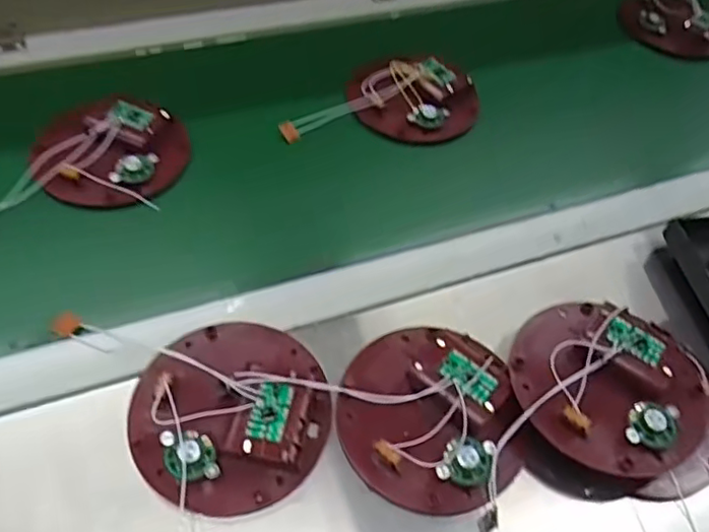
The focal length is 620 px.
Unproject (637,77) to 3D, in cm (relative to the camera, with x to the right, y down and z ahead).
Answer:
(50.0, -33.3, 110.3)

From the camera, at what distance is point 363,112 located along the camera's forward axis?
1.881 ft

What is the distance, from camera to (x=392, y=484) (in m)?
0.373

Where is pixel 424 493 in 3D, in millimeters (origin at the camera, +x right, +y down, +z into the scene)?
(41, 135, 370)

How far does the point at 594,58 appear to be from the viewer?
3.704ft

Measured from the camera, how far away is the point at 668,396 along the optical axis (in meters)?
0.384

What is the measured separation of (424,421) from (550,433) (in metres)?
0.076

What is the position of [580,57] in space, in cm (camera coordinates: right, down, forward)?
(41.4, -38.3, 114.3)

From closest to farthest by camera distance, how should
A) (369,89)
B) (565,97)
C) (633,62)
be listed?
(369,89)
(633,62)
(565,97)

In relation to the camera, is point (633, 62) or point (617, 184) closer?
point (633, 62)

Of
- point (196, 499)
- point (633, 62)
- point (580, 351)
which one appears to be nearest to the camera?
point (196, 499)

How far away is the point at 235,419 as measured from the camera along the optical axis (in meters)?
0.375

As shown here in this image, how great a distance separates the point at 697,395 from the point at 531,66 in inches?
36.85

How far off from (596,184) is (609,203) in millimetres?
794

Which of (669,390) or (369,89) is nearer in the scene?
(669,390)

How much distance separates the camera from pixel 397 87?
57.3 centimetres

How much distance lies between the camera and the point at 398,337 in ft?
1.428

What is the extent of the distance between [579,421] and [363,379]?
0.136 meters

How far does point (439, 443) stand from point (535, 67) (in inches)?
39.07

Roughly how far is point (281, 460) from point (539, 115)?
1062mm

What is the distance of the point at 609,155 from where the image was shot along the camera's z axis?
4.054 feet

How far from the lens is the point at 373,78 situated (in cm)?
58.5

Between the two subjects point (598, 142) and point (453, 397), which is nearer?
point (453, 397)
